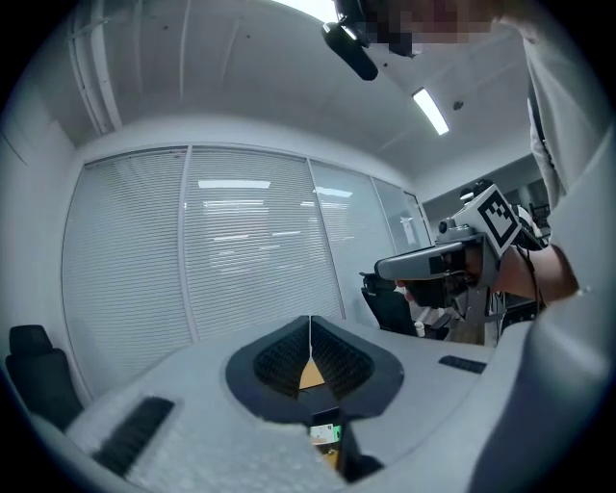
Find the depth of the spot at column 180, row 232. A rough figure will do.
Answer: 711 mm
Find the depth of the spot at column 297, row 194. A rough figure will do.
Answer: 1221 mm
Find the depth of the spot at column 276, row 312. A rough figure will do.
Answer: 913 mm
